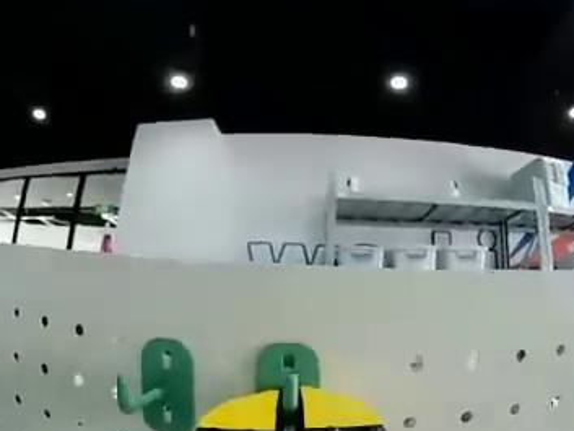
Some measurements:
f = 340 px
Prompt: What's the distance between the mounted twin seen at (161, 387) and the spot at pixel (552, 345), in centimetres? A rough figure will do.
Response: About 18 centimetres

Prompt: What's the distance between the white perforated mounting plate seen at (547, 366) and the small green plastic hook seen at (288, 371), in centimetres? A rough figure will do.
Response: About 12 centimetres

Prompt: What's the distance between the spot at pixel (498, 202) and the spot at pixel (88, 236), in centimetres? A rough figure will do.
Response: About 378 centimetres

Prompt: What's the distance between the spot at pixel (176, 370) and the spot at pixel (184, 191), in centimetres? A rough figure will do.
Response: About 261 centimetres

